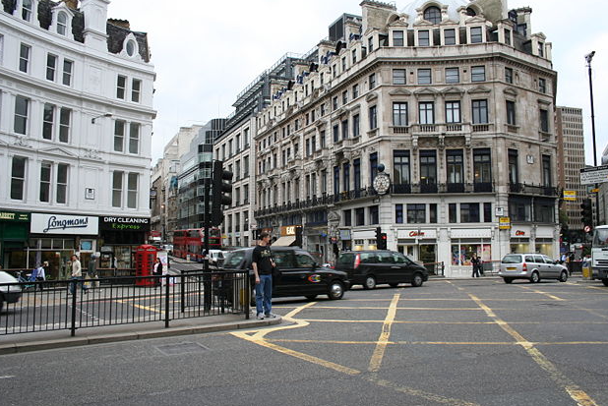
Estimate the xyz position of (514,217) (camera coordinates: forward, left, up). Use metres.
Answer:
(39.66, -17.37, -1.22)

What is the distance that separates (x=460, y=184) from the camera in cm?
3925

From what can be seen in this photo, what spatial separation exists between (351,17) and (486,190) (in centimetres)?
2897

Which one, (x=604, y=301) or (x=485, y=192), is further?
(x=485, y=192)

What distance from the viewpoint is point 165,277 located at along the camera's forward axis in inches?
399

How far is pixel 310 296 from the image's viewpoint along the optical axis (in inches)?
644

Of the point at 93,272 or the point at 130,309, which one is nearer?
the point at 130,309

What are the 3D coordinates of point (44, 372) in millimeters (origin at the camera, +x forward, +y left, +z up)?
(6671, 3615, -2360)

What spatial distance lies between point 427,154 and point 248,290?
31.9m

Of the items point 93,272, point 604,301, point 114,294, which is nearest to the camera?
point 114,294

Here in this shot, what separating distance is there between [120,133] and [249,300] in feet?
73.0

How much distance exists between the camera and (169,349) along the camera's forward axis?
26.4ft

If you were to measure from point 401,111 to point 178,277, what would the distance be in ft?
109

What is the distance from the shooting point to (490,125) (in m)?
39.6

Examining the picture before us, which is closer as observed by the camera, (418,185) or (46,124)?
(46,124)

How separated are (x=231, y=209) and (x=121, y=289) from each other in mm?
69541

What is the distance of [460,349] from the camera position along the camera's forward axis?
303 inches

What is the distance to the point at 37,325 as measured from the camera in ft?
30.3

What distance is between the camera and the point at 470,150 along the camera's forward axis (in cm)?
3935

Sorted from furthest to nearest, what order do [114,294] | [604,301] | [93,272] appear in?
[93,272], [604,301], [114,294]

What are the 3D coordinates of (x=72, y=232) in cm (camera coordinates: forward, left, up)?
(2630, 1273, -162)

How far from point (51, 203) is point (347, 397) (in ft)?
82.3

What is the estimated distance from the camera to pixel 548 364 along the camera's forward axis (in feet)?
22.1
